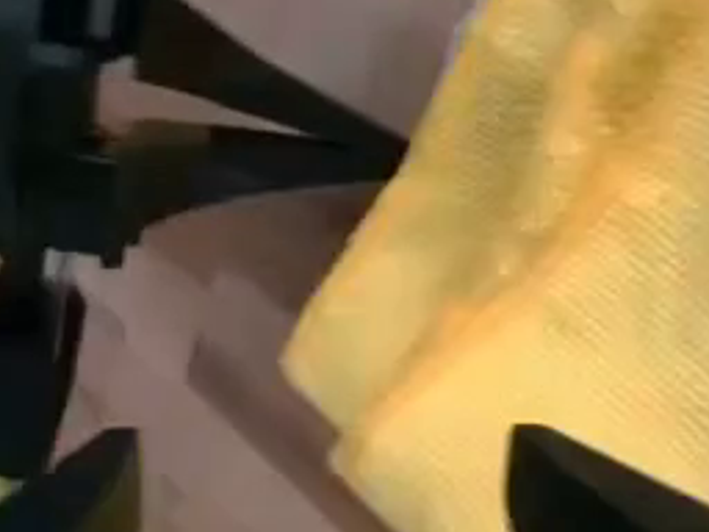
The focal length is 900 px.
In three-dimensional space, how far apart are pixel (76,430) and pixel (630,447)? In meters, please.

0.233m

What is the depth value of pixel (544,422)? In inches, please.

7.4in

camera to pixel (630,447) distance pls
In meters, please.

0.181m

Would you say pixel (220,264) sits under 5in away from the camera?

no

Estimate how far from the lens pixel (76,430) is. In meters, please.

0.344m

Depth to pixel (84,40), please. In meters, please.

0.209m

